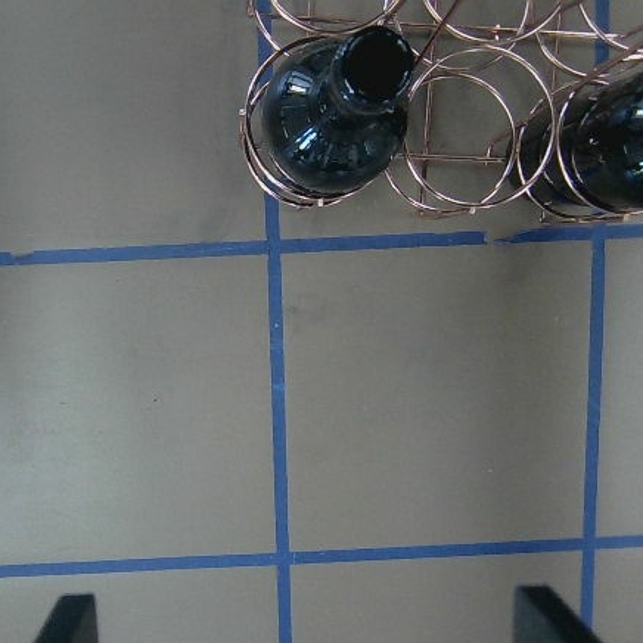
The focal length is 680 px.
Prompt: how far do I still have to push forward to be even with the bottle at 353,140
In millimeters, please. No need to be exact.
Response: 159mm

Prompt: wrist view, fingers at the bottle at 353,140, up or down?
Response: up

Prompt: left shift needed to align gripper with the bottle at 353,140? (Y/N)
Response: N

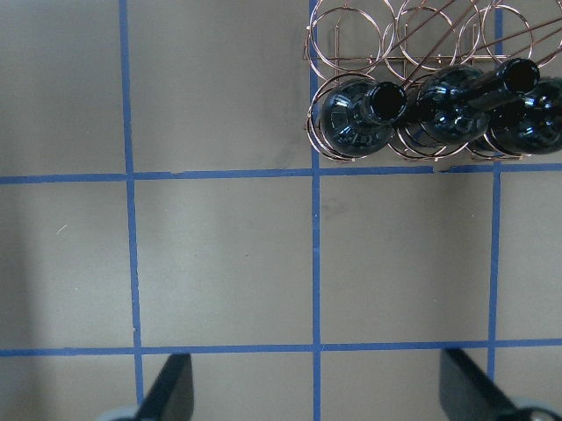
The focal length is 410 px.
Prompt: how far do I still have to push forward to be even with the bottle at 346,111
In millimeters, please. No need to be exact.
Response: 203mm

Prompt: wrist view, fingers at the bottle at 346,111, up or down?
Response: up

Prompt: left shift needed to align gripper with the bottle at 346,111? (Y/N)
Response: N

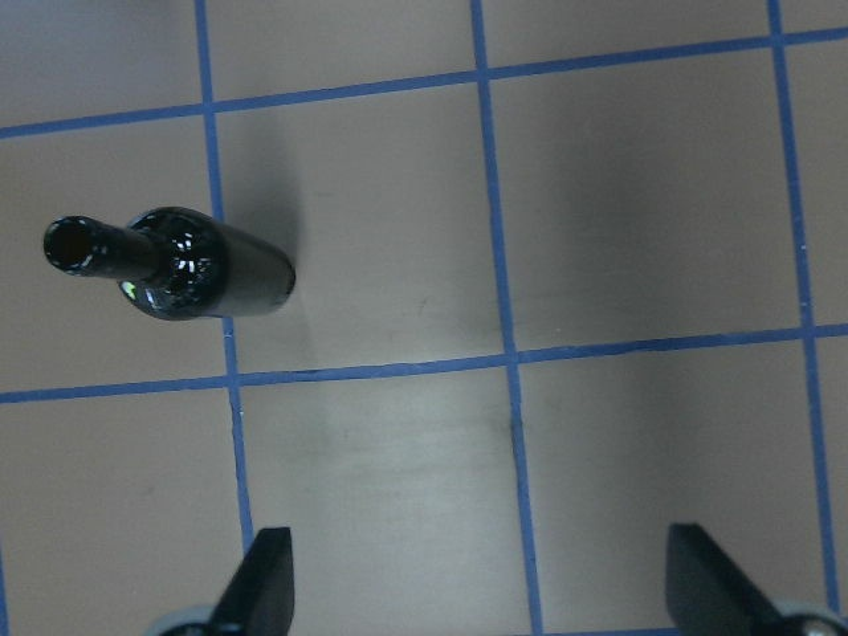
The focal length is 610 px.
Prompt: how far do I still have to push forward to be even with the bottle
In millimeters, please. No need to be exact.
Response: 203mm

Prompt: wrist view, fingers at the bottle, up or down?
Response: up

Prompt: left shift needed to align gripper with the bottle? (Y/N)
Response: Y

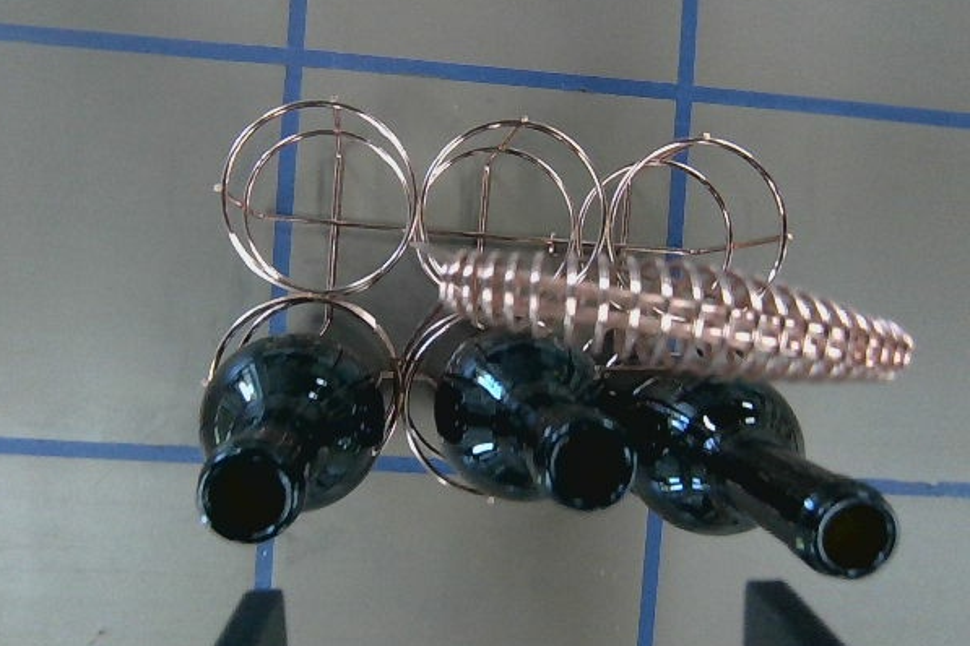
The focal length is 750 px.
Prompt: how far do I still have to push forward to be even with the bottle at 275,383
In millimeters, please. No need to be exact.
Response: 117mm

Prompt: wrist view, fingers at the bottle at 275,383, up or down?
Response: up

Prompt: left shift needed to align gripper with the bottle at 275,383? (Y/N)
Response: Y

